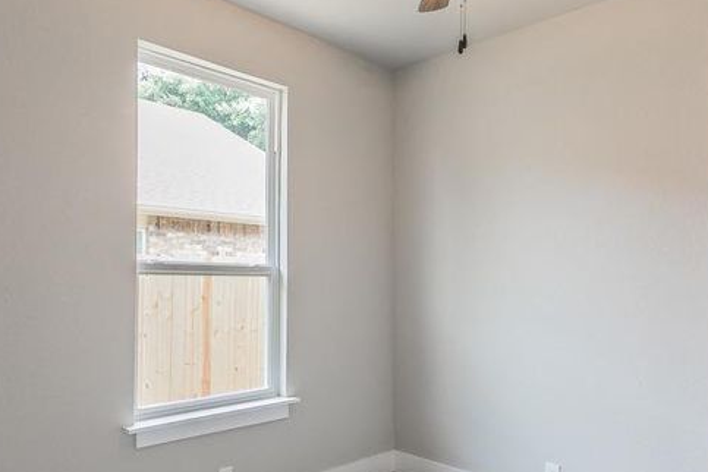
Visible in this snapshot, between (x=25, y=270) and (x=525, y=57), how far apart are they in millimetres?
2746

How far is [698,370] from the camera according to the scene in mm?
2633

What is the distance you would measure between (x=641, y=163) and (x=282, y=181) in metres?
1.88

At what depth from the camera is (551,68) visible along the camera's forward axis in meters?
3.28

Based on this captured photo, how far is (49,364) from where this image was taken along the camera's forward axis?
2.41 meters

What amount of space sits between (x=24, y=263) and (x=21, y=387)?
1.64 feet

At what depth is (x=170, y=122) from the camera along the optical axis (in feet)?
9.70

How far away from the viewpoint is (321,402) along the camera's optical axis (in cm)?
349

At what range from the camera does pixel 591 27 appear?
3133mm

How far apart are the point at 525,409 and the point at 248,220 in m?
1.88

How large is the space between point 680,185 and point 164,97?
8.16 feet

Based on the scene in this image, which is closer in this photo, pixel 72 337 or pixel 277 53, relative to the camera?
pixel 72 337

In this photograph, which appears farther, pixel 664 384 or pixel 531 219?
pixel 531 219

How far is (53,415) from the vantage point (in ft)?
7.87

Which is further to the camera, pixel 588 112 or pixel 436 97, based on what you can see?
pixel 436 97

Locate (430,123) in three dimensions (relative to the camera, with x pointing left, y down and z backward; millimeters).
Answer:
(-494, -708, -3873)

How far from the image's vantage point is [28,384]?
2342 millimetres

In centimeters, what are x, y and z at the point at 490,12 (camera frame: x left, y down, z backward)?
(-72, -116, -322)

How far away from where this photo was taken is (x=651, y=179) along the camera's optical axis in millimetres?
2863

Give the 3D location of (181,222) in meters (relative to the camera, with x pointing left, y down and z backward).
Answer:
(0.86, -0.06, -2.97)

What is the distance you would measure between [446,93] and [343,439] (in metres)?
2.27

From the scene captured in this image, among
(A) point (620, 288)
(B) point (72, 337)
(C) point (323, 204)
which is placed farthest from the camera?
(C) point (323, 204)

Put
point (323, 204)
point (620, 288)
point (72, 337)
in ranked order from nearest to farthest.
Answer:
point (72, 337) → point (620, 288) → point (323, 204)
